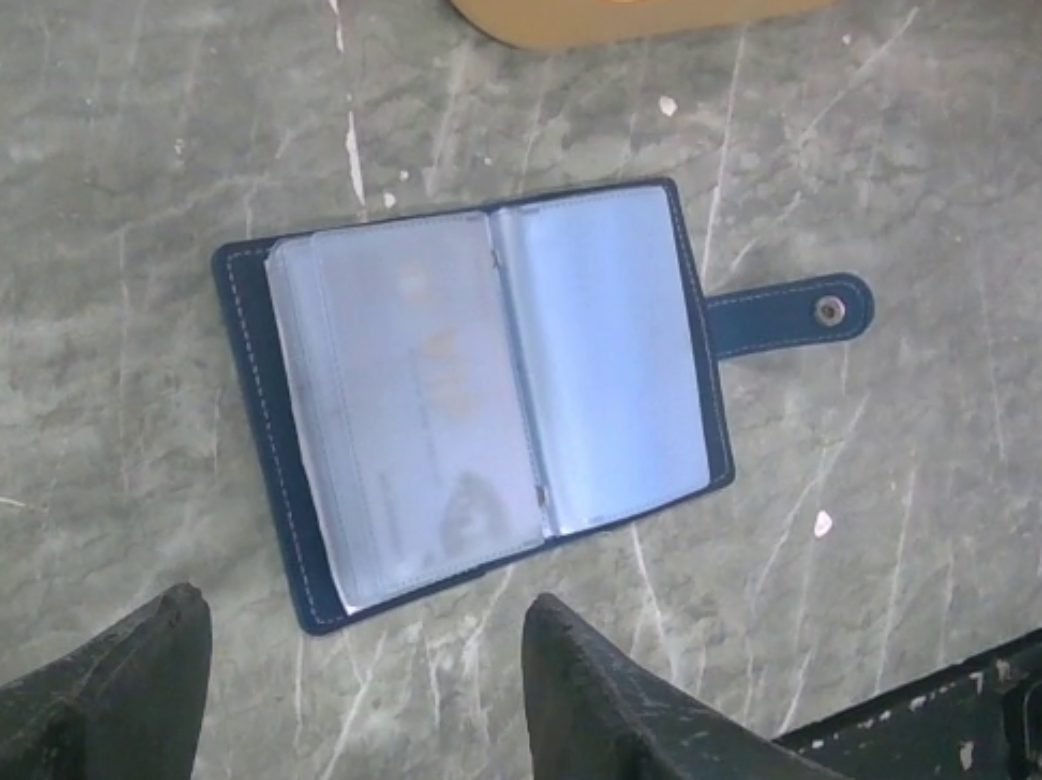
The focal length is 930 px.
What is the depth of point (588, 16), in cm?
24.6
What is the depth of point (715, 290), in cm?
31.5
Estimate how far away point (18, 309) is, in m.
0.215
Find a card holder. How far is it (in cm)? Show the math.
Pixel: (622, 453)
Opposite edges: (522, 201), (600, 528)
Span in the image = √((600 − 522)² + (528 − 201)²) = 336 px
Physical span ≈ 9.8 cm
Depth = focal length × physical span / span in the image = 930 × 9.8 / 336 = 27.1 cm
